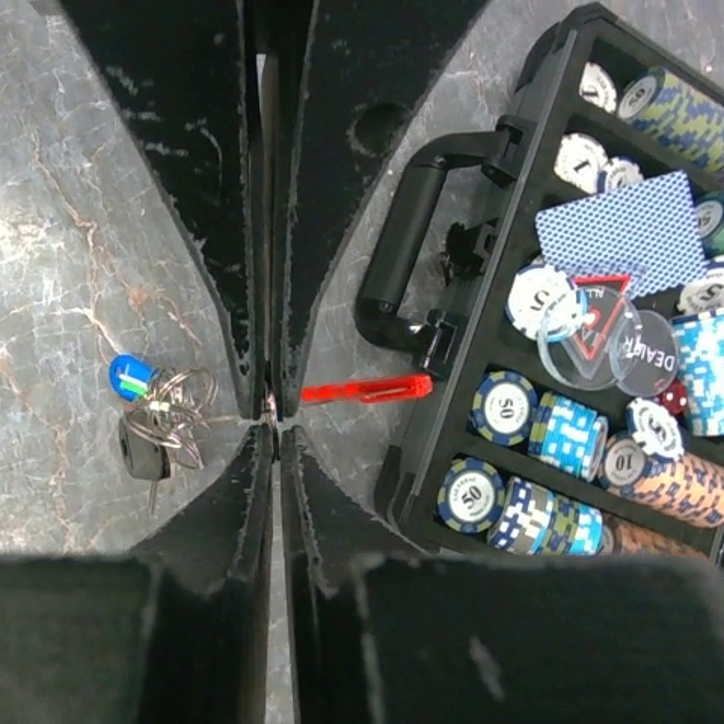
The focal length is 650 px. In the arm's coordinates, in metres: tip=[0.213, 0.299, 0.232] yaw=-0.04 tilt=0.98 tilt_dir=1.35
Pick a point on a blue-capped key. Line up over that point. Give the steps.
Blue-capped key: pixel (130, 376)
Where the gripper would land: (173, 421)
Error right in the picture: about -0.024 m
Error up in the picture: about 0.024 m
Picture right, in the arm's axes = (cos(yaw), sin(yaw)) = (cos(-0.04), sin(-0.04)) = (0.999, -0.040)
Picture up, in the arm's axes = (-sin(yaw), cos(yaw)) = (0.040, 0.999)
Move = error right * picture right + error up * picture up = -0.024 * (0.999, -0.040) + 0.024 * (0.040, 0.999) = (-0.023, 0.025) m
Goal = tip + move = (0.213, 0.299) + (-0.023, 0.025) = (0.190, 0.324) m
Length of the move = sqrt((-0.023)^2 + 0.025^2) = 0.034 m
Lined up before the move (within 0.02 m)? 0.034 >= 0.02, so no
